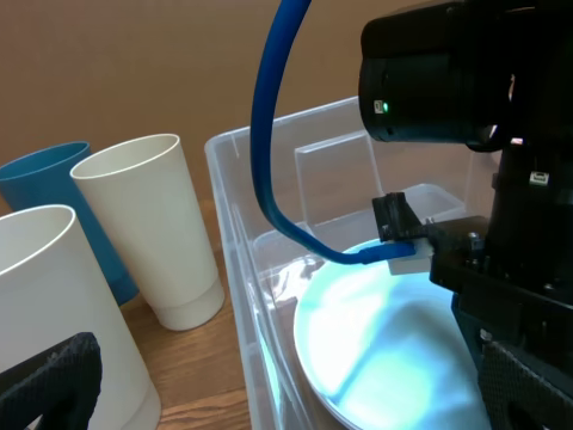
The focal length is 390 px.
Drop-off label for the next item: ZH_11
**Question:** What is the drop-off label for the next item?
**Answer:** The drop-off label for the next item is ZH_11.

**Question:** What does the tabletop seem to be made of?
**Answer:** Wood

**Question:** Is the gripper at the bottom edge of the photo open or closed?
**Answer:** It is open.

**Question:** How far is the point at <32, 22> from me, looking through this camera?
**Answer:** About 48.1 cm from the camera.

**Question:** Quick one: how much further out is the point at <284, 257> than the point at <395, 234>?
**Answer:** 19.3 cm more distance.

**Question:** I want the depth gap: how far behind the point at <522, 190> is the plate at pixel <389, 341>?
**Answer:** Just about 11.9 cm.

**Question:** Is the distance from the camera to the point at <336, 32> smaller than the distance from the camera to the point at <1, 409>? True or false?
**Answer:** false

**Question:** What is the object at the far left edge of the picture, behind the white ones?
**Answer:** It is a blue cup.

